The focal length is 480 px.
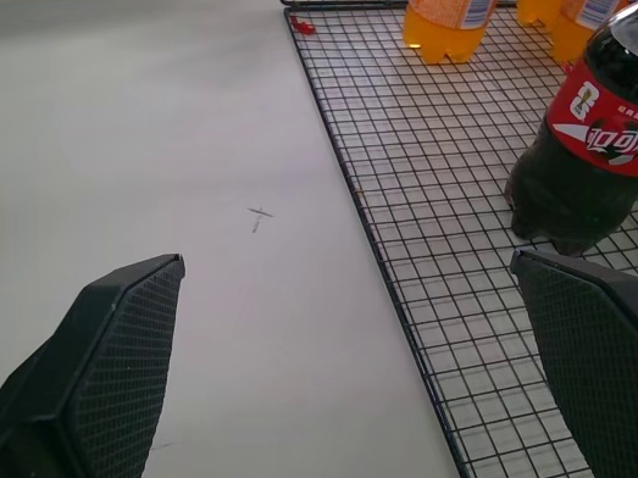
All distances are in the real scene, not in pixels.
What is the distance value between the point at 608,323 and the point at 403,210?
0.211 metres

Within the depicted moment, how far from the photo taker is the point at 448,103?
35.3 centimetres

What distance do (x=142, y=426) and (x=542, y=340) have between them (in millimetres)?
73

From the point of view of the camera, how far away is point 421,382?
21.6 cm

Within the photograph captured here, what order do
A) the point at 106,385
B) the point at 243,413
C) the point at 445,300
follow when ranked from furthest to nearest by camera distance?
the point at 445,300
the point at 243,413
the point at 106,385

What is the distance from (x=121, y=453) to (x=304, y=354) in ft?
0.499

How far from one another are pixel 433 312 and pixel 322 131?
142 mm

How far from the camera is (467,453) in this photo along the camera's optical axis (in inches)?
7.80

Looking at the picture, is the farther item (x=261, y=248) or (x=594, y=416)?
(x=261, y=248)

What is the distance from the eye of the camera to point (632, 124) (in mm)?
207

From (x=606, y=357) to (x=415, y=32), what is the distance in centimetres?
34.0

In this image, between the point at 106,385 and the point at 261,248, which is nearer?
the point at 106,385

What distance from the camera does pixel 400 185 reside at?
11.50 inches

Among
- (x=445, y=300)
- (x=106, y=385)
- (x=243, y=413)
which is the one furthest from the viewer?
(x=445, y=300)

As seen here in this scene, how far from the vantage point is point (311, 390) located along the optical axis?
0.678 feet

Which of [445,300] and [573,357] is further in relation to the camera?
[445,300]

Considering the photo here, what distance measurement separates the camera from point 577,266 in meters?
0.084

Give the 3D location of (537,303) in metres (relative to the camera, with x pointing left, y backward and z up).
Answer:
(-0.042, -0.094, -0.012)

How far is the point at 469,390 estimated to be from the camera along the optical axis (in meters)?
0.216

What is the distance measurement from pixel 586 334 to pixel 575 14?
369mm

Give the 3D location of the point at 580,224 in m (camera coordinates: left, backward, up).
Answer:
(-0.137, -0.254, 0.007)

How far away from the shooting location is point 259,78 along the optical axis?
341mm

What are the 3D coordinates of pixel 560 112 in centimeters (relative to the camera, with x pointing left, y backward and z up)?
(-11.4, -22.9, 6.0)
